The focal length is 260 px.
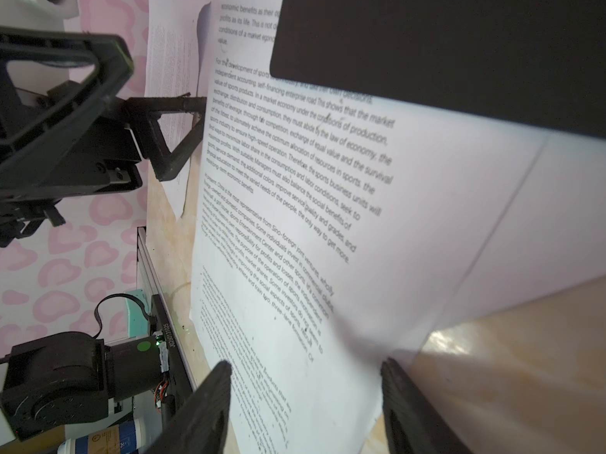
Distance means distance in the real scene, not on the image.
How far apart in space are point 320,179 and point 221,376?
7.9 centimetres

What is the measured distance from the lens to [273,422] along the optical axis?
0.157 metres

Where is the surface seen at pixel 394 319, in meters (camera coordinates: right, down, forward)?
(0.032, 0.031, 0.092)

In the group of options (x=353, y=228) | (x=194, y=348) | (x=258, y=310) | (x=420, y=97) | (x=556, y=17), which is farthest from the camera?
(x=194, y=348)

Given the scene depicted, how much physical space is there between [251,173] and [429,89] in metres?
0.108

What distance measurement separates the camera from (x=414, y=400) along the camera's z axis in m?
0.072

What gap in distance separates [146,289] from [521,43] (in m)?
0.591

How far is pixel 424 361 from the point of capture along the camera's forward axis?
8.5 cm

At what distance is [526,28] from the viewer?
2.35 inches

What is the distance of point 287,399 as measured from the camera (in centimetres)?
14.4

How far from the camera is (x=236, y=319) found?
0.616 feet

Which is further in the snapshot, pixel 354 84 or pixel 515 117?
pixel 354 84

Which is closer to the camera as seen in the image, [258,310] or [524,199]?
[524,199]

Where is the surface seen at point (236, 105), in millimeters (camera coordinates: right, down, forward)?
(-43, -75, 171)

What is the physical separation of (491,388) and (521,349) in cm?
1.4

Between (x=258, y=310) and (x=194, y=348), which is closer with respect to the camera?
(x=258, y=310)

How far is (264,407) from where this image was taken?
164mm

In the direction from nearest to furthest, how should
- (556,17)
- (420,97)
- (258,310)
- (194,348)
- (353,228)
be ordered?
(556,17) < (420,97) < (353,228) < (258,310) < (194,348)

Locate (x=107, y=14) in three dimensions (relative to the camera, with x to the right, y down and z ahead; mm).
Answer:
(-322, -329, 429)

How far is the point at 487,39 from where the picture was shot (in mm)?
65

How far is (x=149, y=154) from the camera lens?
8.63 inches

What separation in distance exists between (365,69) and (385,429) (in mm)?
118

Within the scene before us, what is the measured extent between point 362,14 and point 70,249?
662 millimetres
